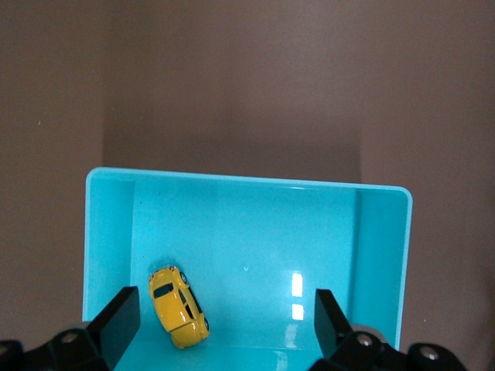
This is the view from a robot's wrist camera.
Query: what's the forward distance to the turquoise bin at (255, 243) from the fingertips along the gripper's axis
Reply in plain English.
Result: Still 0.23 meters.
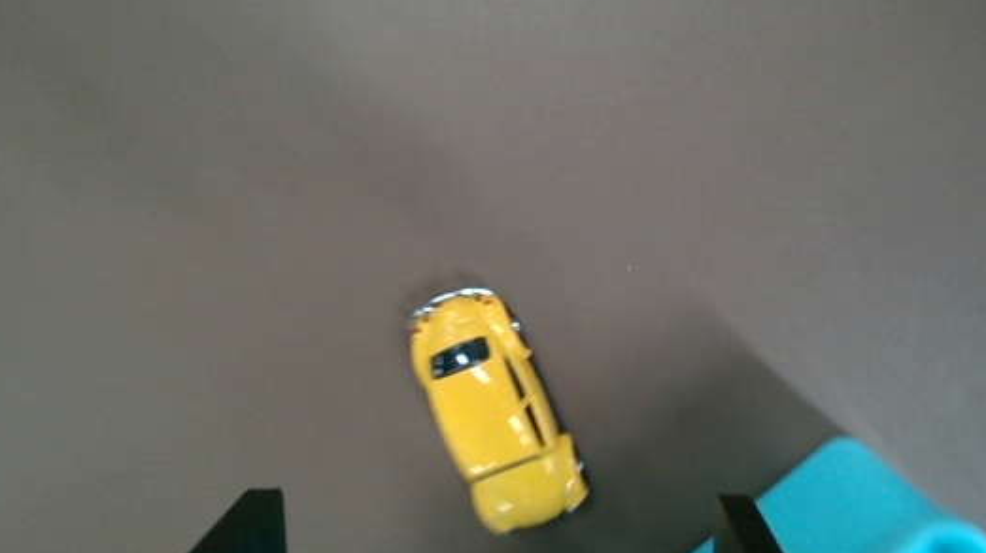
Query: what's the forward distance to the yellow beetle car at (518, 463) from the fingertips along the gripper's axis
Reply in plain English.
Result: Still 0.13 meters.
